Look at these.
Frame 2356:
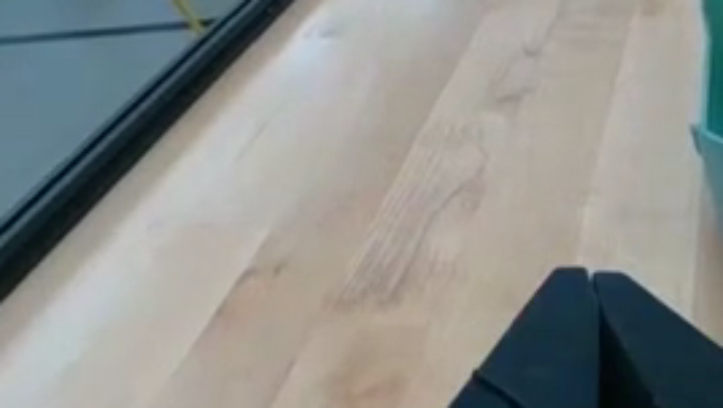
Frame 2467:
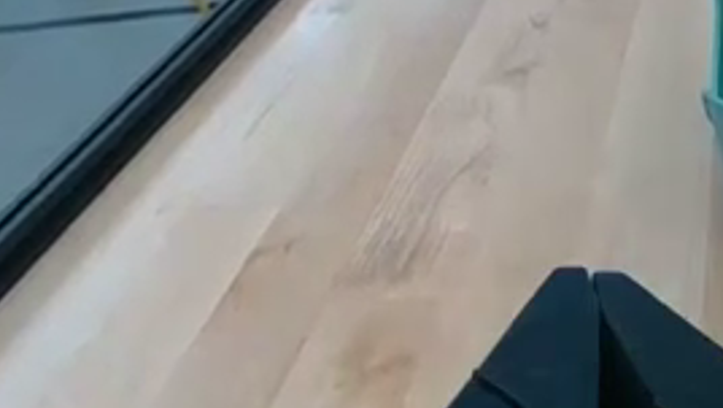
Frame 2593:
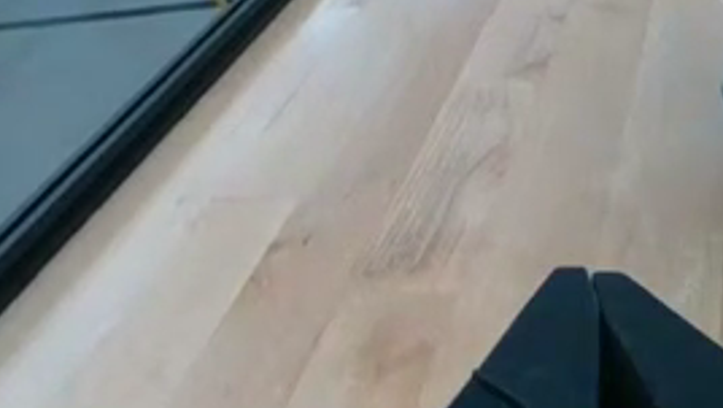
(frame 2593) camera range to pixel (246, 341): 13.3 inches
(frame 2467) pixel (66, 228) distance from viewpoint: 17.5 inches
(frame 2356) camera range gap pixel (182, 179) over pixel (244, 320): 4.2 inches
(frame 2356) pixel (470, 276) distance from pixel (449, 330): 1.1 inches
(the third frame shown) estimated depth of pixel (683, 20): 16.6 inches
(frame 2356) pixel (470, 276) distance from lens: 13.3 inches
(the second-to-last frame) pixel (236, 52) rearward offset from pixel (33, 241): 4.8 inches
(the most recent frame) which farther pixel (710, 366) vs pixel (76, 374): pixel (76, 374)
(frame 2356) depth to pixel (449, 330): 12.5 inches
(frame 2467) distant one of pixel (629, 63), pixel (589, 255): pixel (629, 63)
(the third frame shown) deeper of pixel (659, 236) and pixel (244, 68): pixel (244, 68)
